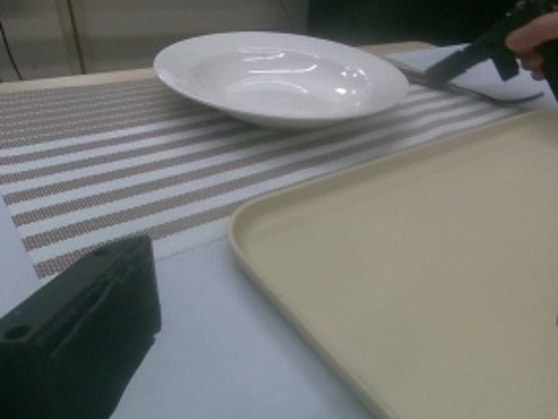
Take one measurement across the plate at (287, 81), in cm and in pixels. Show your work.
Real size ≈ 20.3 cm
Edge pixels: (155, 70), (408, 91)
Apparent size = √((408 - 155)² + (91 - 70)²) = 254 px
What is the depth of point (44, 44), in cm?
124.2
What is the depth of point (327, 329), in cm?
18.5
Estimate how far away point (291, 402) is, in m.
0.160
